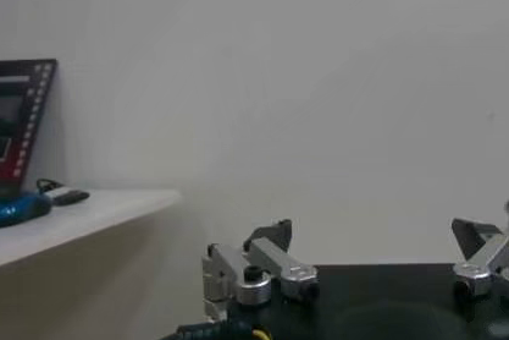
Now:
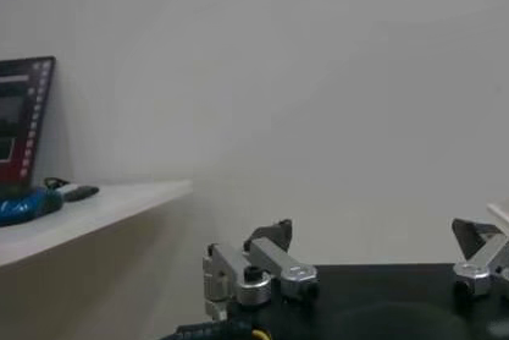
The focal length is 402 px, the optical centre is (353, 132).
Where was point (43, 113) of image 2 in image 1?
[40, 114]
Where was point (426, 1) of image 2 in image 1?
[425, 26]
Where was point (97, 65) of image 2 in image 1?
[97, 70]
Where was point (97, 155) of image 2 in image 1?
[91, 159]
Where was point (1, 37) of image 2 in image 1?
[6, 37]
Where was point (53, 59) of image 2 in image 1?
[54, 61]
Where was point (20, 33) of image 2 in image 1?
[24, 35]
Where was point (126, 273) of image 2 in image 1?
[112, 278]
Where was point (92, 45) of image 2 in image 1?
[94, 51]
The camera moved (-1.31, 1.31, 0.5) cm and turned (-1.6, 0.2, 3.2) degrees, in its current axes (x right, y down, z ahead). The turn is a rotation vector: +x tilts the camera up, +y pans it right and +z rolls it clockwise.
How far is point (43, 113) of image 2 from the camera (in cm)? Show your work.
Same point in image 1: (40, 114)
Lens distortion: small
With the camera's turn undone = (40, 114) rotated by (1.6, -0.2, -3.2) degrees = (37, 120)
Disparity in y = 120 - 113 = 7 px, too small to triangulate
Estimated depth: about 67.9 cm
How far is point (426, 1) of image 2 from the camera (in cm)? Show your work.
Same point in image 1: (425, 26)
Lens distortion: small
With the camera's turn undone = (425, 26) rotated by (1.6, -0.2, -3.2) degrees = (418, 10)
Disparity in y = 10 - 1 = 9 px, too small to triangulate
Estimated depth: about 66.5 cm
